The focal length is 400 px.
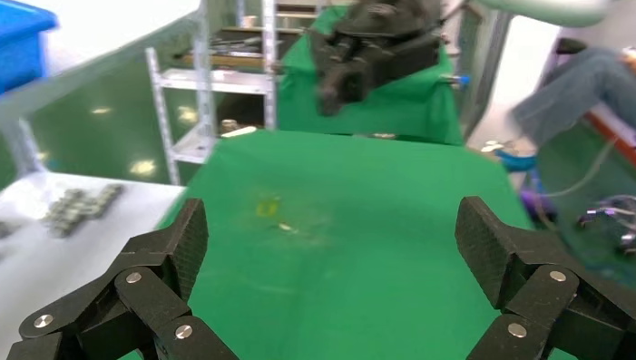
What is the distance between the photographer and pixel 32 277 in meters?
0.666

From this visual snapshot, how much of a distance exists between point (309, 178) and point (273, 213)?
0.126m

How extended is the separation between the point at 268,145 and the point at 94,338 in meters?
0.794

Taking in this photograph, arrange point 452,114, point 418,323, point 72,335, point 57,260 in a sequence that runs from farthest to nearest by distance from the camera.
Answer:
point 452,114
point 57,260
point 418,323
point 72,335

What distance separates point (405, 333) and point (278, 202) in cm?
31.5

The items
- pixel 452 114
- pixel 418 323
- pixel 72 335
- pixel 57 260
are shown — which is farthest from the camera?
pixel 452 114

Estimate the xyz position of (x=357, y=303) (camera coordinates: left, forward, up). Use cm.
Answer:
(-5.0, 51.5, -16.1)

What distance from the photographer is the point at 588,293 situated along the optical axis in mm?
106

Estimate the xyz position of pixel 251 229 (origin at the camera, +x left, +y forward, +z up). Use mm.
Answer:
(107, 633, -81)

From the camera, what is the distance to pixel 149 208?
839 mm

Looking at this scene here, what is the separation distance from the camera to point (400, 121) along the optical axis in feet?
4.288

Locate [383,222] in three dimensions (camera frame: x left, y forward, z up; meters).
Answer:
(-0.107, 0.654, -0.070)

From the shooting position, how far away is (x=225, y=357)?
0.259 feet

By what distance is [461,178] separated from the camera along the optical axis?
0.770 metres

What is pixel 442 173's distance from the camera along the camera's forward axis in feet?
2.582

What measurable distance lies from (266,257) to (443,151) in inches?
18.83

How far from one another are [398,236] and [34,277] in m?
0.631

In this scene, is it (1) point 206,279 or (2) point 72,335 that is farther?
(1) point 206,279

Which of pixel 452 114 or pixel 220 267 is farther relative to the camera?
pixel 452 114

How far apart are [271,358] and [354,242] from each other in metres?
0.227

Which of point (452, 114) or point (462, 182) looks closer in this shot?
point (462, 182)

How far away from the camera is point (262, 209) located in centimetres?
67.6

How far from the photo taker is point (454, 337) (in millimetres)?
474
